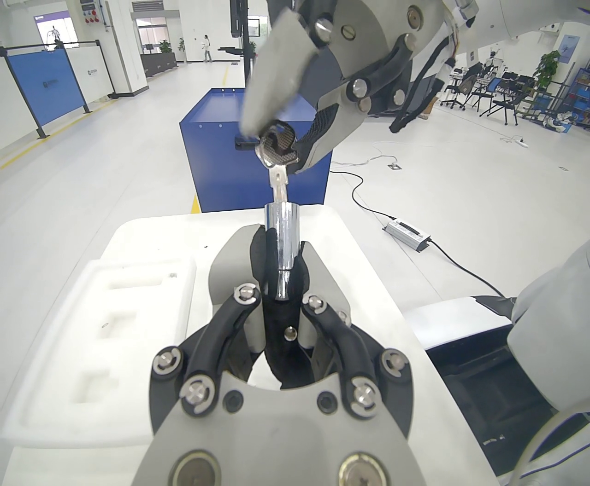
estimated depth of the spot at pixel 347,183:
2.104 metres
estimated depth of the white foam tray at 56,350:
0.295 metres
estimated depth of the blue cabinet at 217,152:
0.589 metres
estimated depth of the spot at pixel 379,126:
3.593 metres
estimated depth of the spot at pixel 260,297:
0.086 metres
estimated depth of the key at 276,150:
0.112 metres
